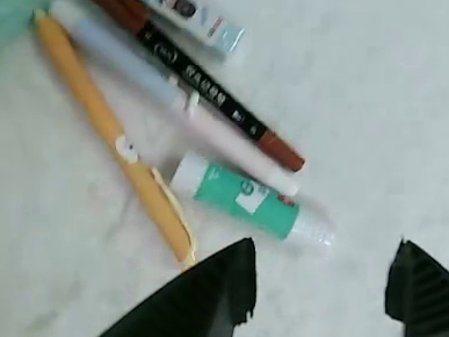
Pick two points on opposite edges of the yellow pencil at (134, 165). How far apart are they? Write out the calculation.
True size: about 13.5 cm
Edge pixels: (36, 11), (193, 256)
Apparent size = sqrt((193 - 36)^2 + (256 - 11)^2) = 291 px
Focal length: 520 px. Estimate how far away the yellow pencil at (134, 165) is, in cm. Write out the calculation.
Depth = focal length * true size / apparent size = 520 * 13.5 / 291 = 24.1 cm
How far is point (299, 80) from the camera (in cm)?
27.1
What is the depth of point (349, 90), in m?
0.28
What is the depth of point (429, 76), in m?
0.29
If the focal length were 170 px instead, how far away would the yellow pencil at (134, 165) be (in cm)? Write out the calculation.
Depth = focal length * true size / apparent size = 170 * 13.5 / 291 = 7.9 cm
